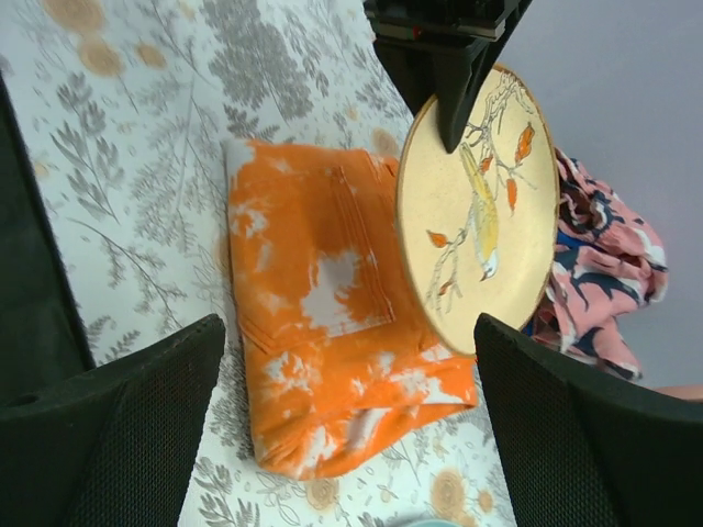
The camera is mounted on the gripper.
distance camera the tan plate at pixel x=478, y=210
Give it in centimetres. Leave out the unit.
31.4

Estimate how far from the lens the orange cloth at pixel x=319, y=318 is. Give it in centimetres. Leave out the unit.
32.9

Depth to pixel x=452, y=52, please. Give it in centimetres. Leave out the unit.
21.5

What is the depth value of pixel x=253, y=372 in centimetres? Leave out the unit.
29.6

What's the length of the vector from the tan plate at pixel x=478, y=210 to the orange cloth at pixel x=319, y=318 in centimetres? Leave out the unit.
14.3

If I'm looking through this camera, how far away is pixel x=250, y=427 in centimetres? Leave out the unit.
29.2

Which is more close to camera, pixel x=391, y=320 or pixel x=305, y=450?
pixel x=305, y=450

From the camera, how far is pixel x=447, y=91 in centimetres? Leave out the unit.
23.8

